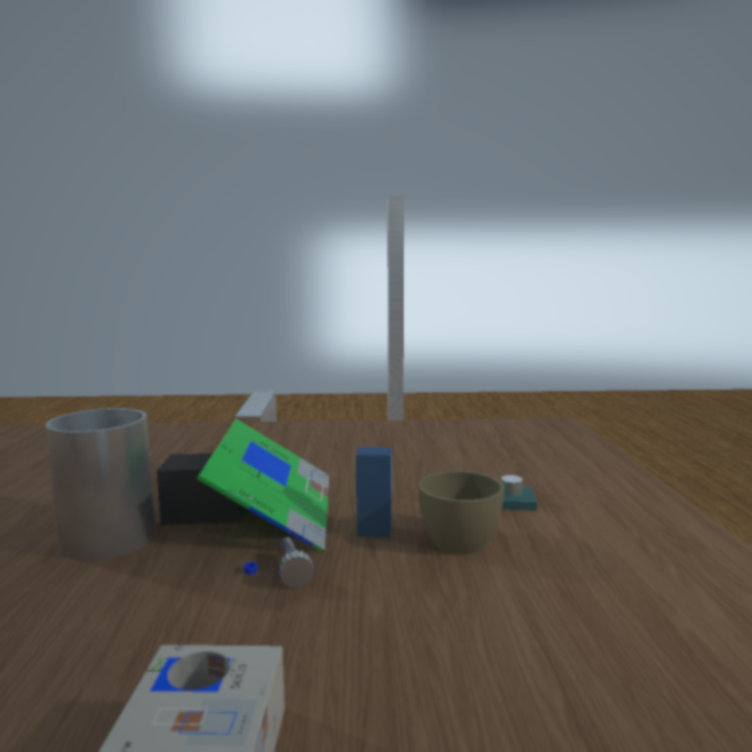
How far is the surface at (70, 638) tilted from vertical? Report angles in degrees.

90°.

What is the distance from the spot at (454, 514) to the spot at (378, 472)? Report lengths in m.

0.074 meters.

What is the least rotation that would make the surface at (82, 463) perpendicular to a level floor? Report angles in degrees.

0°.

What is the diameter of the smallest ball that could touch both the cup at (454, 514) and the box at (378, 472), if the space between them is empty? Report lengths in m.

0.023 meters.

